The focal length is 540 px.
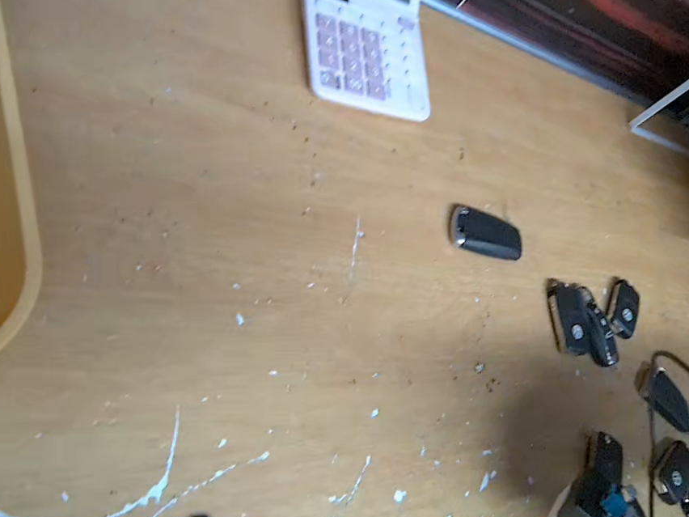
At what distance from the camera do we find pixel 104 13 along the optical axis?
16.73 inches

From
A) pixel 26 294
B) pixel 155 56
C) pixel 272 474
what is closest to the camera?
pixel 26 294

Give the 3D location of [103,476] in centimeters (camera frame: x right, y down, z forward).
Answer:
(-11.6, 10.2, 31.9)

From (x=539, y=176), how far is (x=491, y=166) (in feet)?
0.24

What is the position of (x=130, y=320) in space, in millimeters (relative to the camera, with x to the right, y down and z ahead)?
(-116, 33, 352)

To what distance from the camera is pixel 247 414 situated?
35.8 centimetres

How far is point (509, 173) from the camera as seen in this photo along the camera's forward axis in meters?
0.56

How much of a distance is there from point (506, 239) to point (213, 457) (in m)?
0.29

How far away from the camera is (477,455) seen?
412 millimetres

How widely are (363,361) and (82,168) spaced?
210mm

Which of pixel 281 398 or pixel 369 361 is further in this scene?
pixel 369 361

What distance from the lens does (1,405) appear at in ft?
1.03

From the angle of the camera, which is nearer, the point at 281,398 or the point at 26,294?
the point at 26,294

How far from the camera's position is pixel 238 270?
1.280ft

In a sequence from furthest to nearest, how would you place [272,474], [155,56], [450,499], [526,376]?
1. [526,376]
2. [155,56]
3. [450,499]
4. [272,474]

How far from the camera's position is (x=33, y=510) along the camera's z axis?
30.4 cm

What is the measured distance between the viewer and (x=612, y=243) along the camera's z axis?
59.6cm

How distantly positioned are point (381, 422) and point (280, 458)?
73 millimetres

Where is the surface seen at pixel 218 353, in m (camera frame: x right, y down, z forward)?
(-0.071, 0.054, 0.366)

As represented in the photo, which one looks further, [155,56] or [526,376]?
[526,376]

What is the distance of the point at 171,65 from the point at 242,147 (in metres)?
0.07

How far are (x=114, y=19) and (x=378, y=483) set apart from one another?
0.35 metres

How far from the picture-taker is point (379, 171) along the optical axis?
18.75 inches
